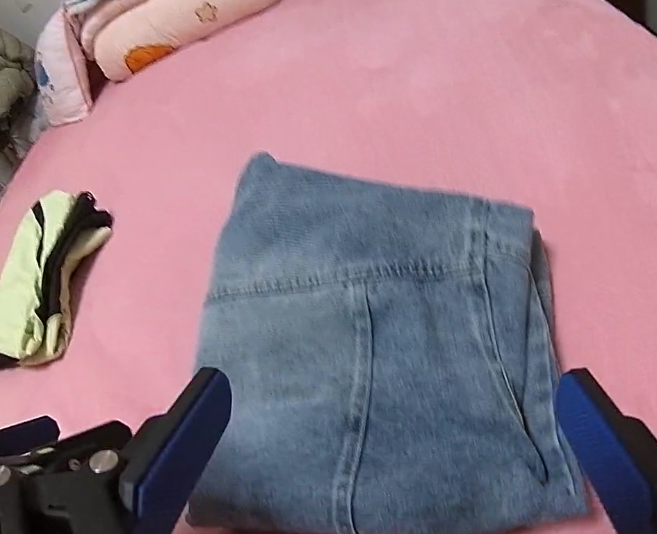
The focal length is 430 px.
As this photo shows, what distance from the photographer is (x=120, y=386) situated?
0.417 metres

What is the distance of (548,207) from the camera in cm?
33.0

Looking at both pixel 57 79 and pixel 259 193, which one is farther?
pixel 57 79

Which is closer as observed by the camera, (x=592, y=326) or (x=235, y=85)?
(x=592, y=326)

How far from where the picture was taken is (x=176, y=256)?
50.6 centimetres

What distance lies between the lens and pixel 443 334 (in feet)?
0.927

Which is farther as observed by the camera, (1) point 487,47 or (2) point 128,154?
(2) point 128,154

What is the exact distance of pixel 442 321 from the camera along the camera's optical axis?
0.286 m

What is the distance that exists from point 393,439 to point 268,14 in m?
1.138

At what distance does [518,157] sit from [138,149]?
0.716 m

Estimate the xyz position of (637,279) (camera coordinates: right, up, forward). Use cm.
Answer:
(22.9, -1.2, 25.7)

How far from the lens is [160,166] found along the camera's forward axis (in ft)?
2.247

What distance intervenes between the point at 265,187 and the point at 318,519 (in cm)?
27.1

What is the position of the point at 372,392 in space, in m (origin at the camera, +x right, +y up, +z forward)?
(0.028, -0.083, 0.272)

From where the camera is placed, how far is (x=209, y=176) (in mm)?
592

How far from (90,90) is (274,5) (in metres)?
0.705

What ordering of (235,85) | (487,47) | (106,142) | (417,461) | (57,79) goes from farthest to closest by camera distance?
(57,79)
(106,142)
(235,85)
(487,47)
(417,461)

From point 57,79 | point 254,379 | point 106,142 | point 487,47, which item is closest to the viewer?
point 254,379

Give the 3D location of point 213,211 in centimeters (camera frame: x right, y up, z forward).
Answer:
(-14.9, 6.9, 53.3)

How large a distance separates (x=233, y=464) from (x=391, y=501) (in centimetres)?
11.3

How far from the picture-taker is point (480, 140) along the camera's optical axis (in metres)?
0.415

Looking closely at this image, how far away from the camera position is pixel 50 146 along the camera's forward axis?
1.174 metres

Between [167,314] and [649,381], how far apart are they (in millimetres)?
455
